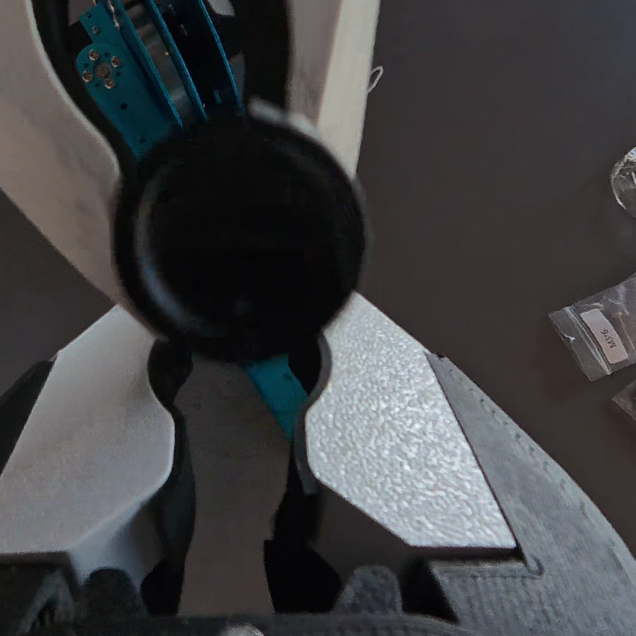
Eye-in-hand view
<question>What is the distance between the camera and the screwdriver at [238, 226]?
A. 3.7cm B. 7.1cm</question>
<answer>A.</answer>
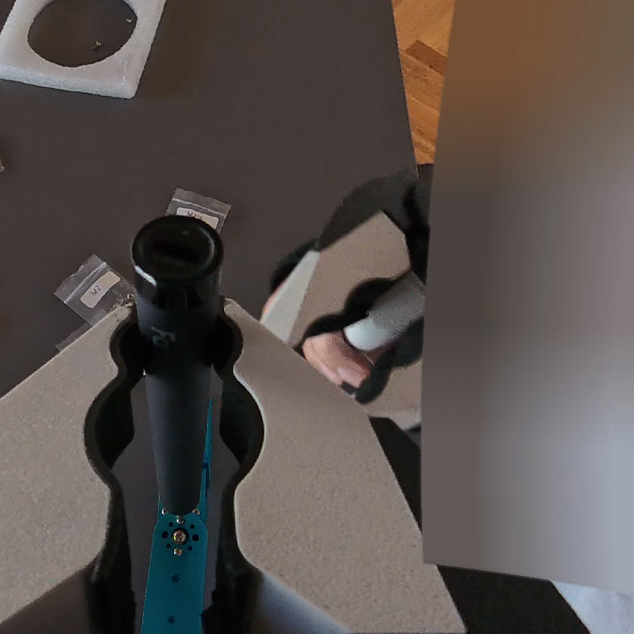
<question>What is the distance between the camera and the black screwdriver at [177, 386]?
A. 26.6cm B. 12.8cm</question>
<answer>B.</answer>
